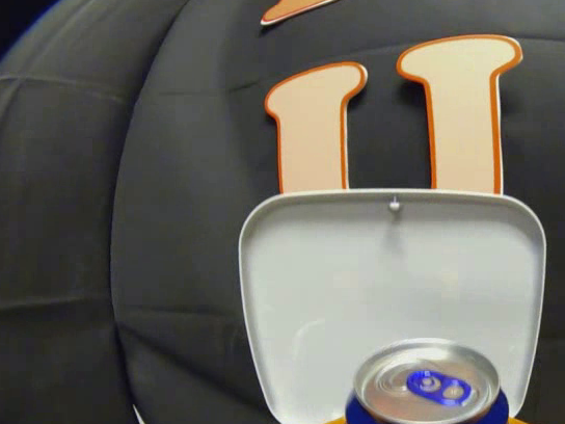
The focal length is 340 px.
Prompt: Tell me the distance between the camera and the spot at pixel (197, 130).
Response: Approx. 54.2 centimeters

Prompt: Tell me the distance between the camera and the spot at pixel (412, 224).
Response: Approx. 18.7 centimeters

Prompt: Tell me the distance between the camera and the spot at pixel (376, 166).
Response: Approx. 37.2 centimeters

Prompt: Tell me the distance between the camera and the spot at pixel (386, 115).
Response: Approx. 36.6 centimeters

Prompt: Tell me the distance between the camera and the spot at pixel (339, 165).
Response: Approx. 40.2 centimeters

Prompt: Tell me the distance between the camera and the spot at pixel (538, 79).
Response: Approx. 25.5 centimeters

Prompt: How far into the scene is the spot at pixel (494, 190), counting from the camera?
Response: Approx. 27.7 centimeters

